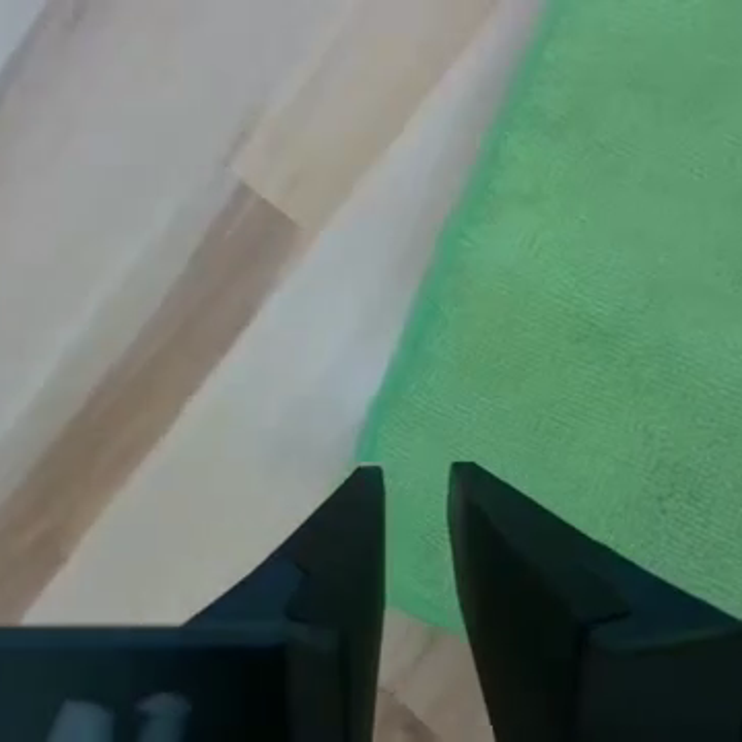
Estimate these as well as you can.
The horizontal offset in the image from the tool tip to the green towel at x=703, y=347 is 8cm to the right.
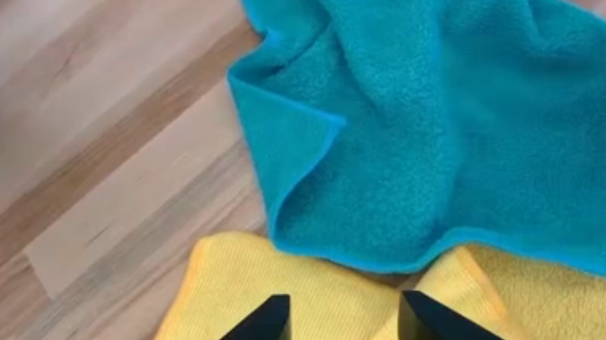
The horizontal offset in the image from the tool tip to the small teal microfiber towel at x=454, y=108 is 7cm to the right.
